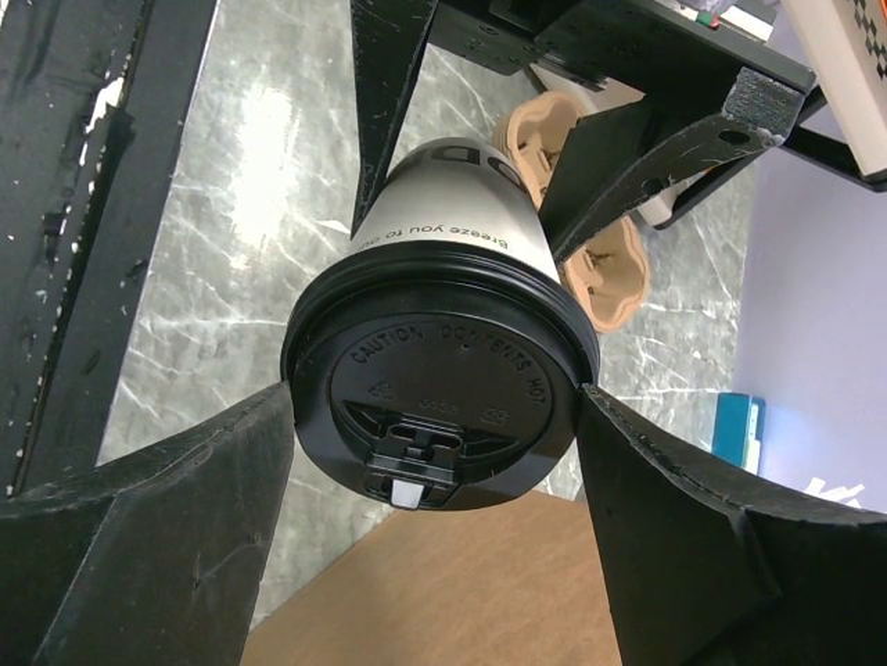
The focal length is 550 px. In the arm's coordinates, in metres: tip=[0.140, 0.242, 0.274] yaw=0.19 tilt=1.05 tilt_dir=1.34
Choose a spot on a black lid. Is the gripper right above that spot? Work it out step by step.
Black lid: at (435, 361)
Spot straight below the gripper: (434, 397)
Gap right in the image ≈ -0.009 m
Gap up in the image ≈ 0.010 m
Image right, in the arm's axes = (cos(yaw), sin(yaw)) = (cos(0.19), sin(0.19)) = (0.982, 0.189)
Image up, in the arm's axes = (-sin(yaw), cos(yaw)) = (-0.189, 0.982)
Move = gap right × image right + gap up × image up = -0.009 × (0.982, 0.189) + 0.010 × (-0.189, 0.982) = (-0.011, 0.008) m
Goal = tip + move = (0.140, 0.242) + (-0.011, 0.008) = (0.129, 0.250) m
Distance to move = √((-0.011)² + 0.008²) = 0.014 m
Lined up (within 0.02 m)? 0.014 < 0.02, so yes
